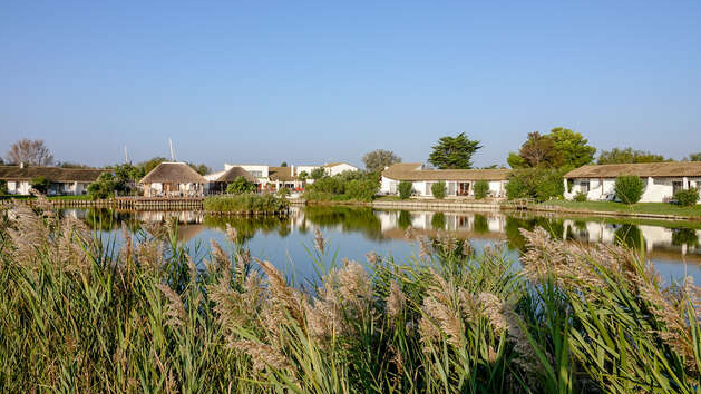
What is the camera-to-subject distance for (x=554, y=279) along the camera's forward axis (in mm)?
2566

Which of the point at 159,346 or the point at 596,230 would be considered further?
the point at 596,230

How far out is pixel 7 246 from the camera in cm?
408

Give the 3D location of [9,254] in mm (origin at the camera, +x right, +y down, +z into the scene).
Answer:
(-3220, 542, 3978)

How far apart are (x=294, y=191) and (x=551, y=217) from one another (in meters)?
34.9

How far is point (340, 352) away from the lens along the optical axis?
185cm

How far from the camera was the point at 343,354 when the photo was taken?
1.76 meters

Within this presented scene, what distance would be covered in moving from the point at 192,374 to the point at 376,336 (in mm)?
1102

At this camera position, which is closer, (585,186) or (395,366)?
(395,366)

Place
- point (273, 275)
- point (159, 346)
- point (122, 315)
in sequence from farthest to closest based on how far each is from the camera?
point (122, 315)
point (159, 346)
point (273, 275)

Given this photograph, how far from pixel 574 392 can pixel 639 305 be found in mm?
947

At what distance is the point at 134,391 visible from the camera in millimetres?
2272

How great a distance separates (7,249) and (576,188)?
153 ft

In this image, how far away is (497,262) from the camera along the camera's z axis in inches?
167

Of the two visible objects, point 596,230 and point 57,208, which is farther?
point 596,230

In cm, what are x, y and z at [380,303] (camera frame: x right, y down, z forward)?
(28, 100, 398)

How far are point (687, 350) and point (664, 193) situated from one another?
43.3m

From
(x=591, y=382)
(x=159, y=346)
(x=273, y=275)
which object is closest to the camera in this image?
(x=273, y=275)

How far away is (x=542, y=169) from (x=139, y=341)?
44.5m

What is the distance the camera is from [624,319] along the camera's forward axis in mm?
2008

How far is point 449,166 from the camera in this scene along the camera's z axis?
68391mm

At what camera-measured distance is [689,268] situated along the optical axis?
13326 millimetres

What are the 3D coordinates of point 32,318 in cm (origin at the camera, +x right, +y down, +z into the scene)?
(-226, 87, 299)
